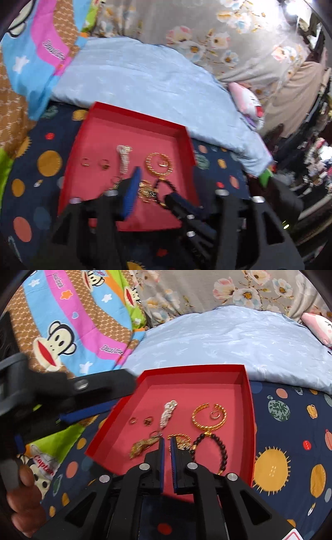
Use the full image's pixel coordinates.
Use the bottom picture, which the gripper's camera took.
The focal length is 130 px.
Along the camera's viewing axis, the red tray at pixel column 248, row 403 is 171 millimetres out.
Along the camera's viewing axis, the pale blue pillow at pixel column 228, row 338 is 350 millimetres out.
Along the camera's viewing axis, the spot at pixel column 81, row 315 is 374 millimetres out.
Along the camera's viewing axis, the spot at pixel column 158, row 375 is 308 millimetres out.
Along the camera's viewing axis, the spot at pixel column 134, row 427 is 257 millimetres out.
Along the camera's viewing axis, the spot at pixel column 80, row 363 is 396 millimetres out.
